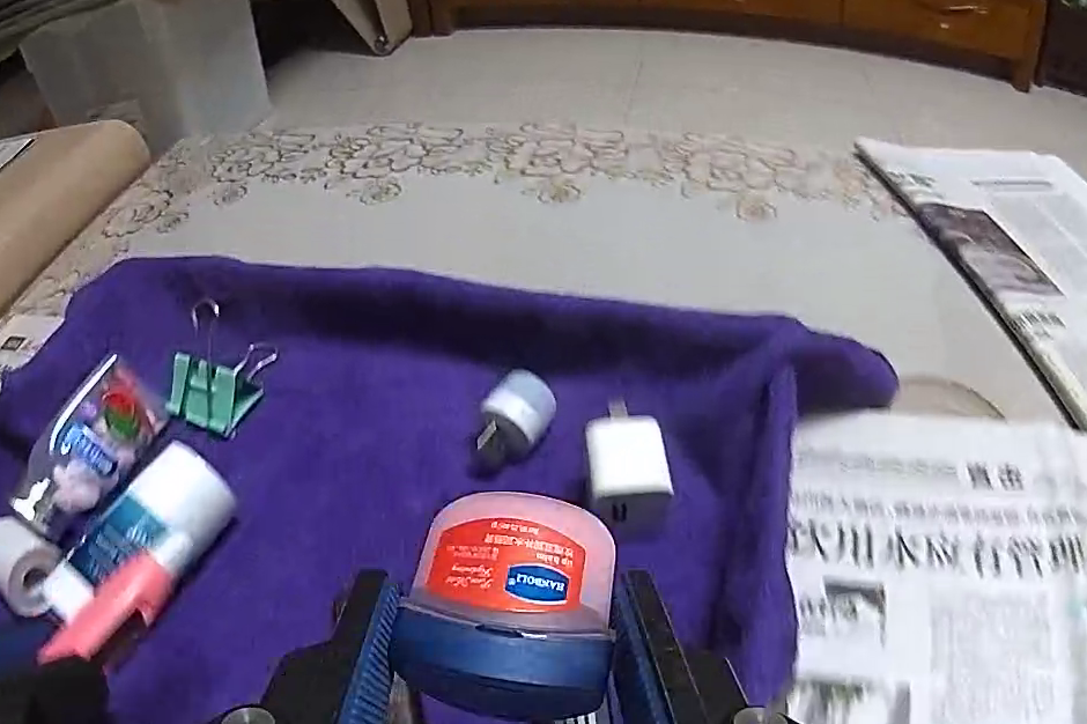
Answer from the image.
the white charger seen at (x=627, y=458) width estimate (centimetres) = 2.5
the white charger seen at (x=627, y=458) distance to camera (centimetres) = 21.8
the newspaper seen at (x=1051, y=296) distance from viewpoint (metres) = 0.286
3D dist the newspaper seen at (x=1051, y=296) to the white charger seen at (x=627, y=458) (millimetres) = 266
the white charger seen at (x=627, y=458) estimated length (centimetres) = 3.8
